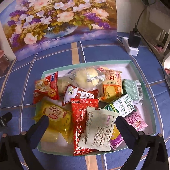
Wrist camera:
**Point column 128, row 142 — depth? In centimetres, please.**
6.0 centimetres.

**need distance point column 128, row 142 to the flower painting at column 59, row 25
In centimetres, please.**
43.9 centimetres.

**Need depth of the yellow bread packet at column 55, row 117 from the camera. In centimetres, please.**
14.5 centimetres.

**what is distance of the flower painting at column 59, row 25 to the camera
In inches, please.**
11.2 inches.

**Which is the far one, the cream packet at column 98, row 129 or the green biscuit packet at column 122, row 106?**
The green biscuit packet.

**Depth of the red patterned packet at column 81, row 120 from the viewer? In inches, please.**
5.7 inches.

